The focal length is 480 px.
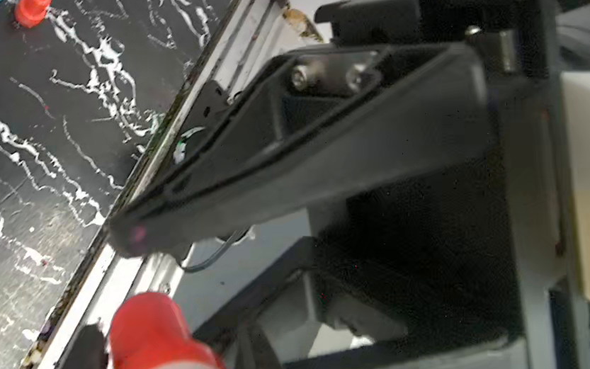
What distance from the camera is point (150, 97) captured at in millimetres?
496

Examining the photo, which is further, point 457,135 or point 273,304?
point 273,304

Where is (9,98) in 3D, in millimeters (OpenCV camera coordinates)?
(-250, -67, 371)

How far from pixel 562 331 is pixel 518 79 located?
62 millimetres

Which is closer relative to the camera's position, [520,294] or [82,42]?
[520,294]

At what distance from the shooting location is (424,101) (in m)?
0.110

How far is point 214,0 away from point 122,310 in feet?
1.855

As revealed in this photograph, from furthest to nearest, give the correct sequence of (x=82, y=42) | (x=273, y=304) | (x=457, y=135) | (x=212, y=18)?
(x=212, y=18) > (x=82, y=42) > (x=273, y=304) > (x=457, y=135)

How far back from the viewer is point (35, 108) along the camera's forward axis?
0.389 meters

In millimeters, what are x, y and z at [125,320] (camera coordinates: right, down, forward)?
(-33, 24, 93)

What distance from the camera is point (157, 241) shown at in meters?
0.095

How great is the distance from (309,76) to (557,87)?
2.27 inches

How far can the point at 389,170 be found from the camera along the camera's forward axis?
0.368 feet

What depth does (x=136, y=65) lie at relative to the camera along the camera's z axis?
0.485 m

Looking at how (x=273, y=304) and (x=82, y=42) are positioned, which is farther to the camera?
(x=82, y=42)

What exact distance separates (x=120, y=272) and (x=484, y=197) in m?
0.384

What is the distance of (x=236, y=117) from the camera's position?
13.0 cm

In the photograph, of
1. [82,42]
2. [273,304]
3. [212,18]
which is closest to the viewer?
[273,304]

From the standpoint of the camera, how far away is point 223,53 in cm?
59.1

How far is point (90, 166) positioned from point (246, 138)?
34.7 cm

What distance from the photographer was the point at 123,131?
46.3cm

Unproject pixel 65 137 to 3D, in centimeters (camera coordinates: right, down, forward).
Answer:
(-21.3, -3.8, 41.1)

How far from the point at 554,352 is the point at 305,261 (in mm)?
64
